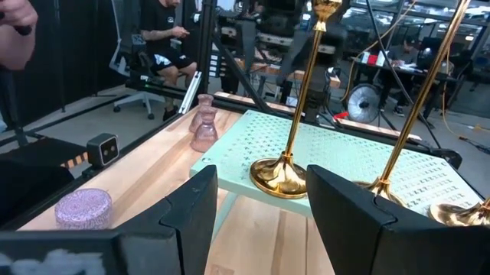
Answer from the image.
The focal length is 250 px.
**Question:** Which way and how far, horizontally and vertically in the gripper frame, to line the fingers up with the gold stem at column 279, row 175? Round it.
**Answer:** In the gripper's own frame, pointing the fingers straight at the gold stem at column 279, row 175 calls for a shift of 0.02 m right and 0.07 m down.

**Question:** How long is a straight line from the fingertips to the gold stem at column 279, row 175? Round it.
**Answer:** From the end effector fingertips to the gold stem at column 279, row 175 it is 0.14 m.

